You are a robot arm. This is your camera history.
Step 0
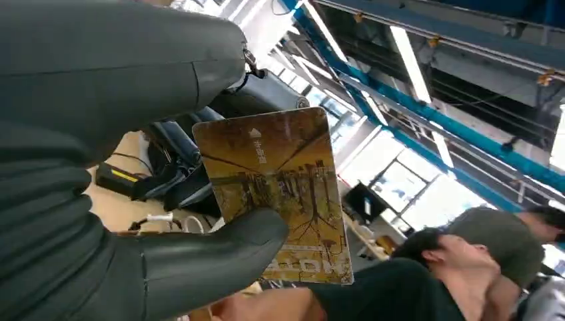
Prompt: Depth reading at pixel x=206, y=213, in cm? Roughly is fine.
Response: 80 cm

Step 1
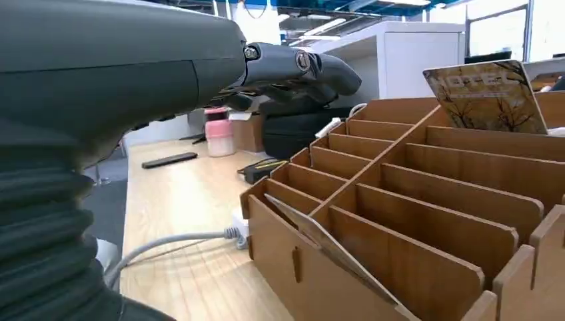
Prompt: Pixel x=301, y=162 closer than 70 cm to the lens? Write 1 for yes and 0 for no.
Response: 1

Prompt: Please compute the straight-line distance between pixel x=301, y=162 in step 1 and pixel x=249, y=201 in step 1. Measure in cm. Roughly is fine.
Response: 7 cm

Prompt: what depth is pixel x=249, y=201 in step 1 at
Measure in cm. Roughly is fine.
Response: 26 cm

